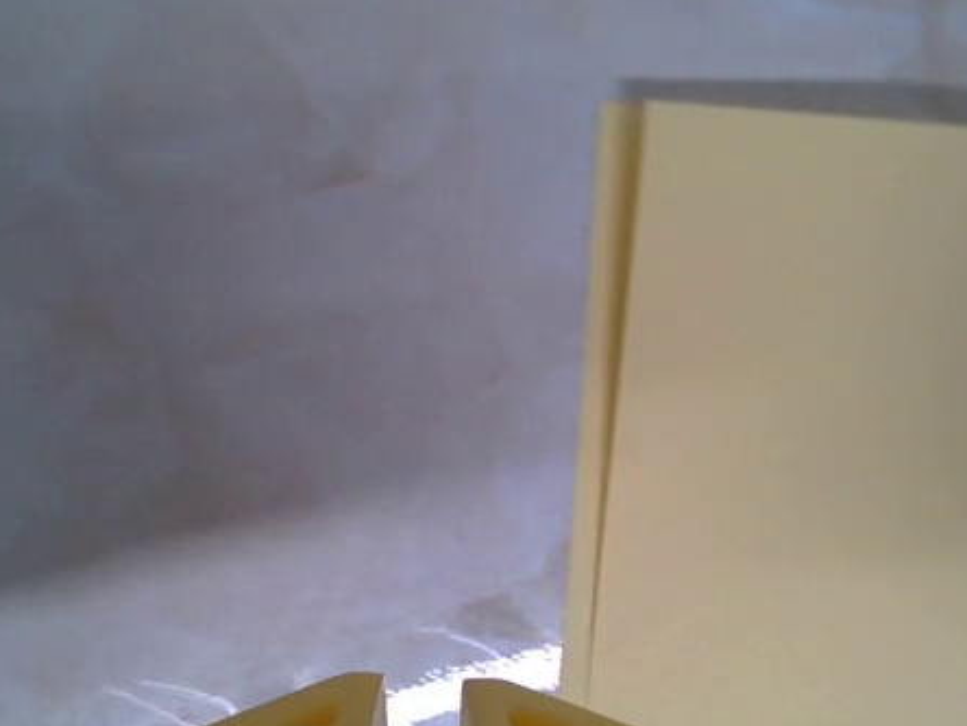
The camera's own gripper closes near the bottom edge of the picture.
In the picture from the camera on the wrist, what's the up/down difference between the yellow paper seen at (837, 319) and the gripper's direction line, in centimeters? -> Up 2.2 centimetres
Please estimate how far the yellow paper seen at (837, 319) lies ahead of the gripper tips along its pointing axis. (in centimeters) -> 6.5 centimetres
From the wrist camera, does the yellow paper seen at (837, 319) show up left or right of the gripper? -> Right
